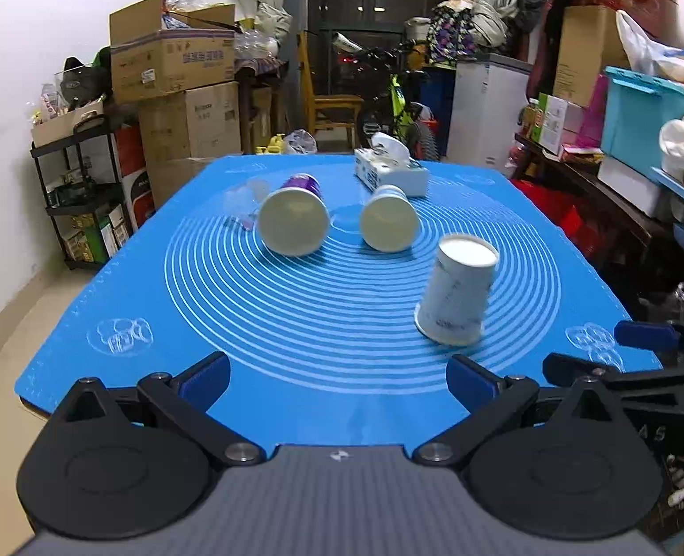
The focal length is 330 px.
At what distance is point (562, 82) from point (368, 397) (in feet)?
4.342

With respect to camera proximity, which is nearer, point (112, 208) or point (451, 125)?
point (112, 208)

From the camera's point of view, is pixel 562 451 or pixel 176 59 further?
pixel 176 59

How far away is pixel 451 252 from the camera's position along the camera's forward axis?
0.799ft

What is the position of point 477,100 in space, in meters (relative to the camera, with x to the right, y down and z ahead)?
(0.700, -0.913, 1.422)

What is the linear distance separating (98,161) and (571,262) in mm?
1427

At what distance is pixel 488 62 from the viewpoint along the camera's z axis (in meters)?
1.206

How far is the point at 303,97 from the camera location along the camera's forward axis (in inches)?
77.34

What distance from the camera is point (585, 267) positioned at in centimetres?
37.9

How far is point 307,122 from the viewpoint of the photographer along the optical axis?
1999 millimetres

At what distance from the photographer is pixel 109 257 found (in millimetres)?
1005

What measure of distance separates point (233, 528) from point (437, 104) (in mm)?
2499

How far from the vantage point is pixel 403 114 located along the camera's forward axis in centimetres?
120.3

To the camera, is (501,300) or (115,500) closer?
(115,500)

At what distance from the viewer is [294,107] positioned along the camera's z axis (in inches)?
82.87

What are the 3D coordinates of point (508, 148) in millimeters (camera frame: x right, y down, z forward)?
(827, -642, 1400)

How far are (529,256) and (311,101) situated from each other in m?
1.950

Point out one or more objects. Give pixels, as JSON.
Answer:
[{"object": "clear plastic cup", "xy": [245, 200]}]
